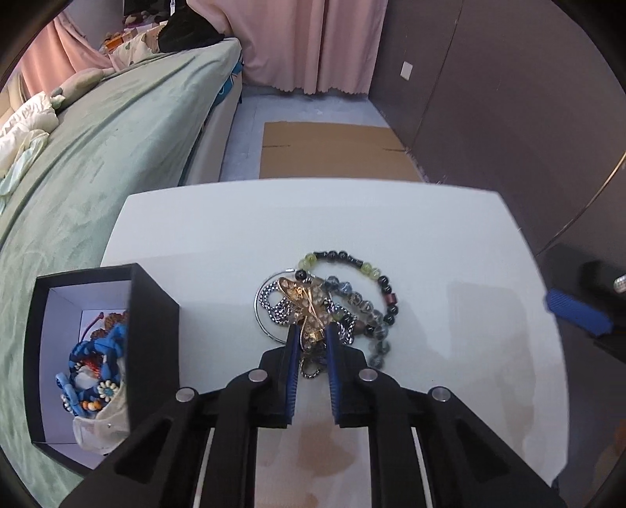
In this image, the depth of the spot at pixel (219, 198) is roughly 19.7 centimetres.
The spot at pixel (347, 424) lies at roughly 6.3 centimetres from the camera.
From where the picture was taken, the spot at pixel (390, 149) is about 102.9 centimetres away.
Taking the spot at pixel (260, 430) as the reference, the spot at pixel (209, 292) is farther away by 3.9 centimetres.
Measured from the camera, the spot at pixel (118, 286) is 10.2 centimetres away.
